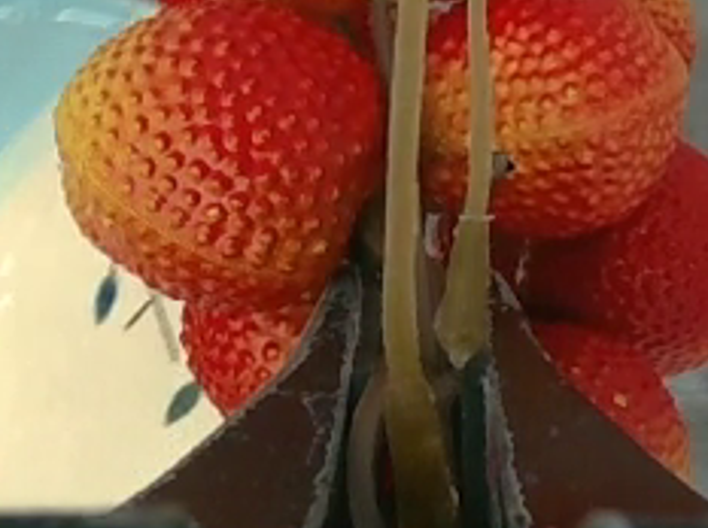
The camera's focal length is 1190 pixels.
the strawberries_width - 1.5 in
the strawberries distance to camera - 5.2 in
